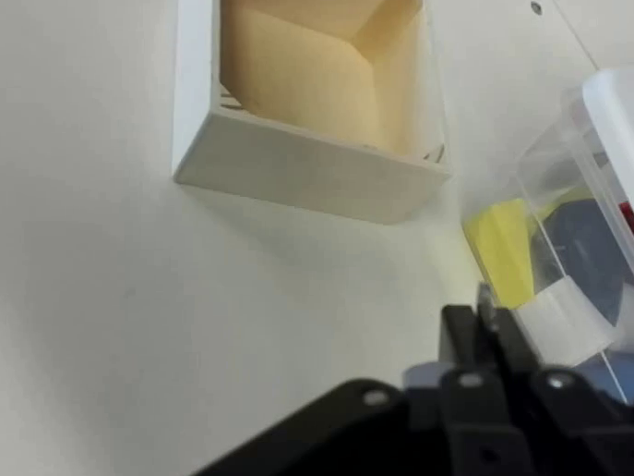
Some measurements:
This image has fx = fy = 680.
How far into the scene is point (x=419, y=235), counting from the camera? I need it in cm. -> Around 40.4 centimetres
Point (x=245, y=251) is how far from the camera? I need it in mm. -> Around 345 millimetres
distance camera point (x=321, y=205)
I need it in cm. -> Around 37.1 centimetres
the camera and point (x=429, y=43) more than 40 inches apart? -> Nope
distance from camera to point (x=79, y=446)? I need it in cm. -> Around 27.2 centimetres
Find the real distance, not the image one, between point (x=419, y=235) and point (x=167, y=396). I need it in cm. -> Around 18.1 centimetres
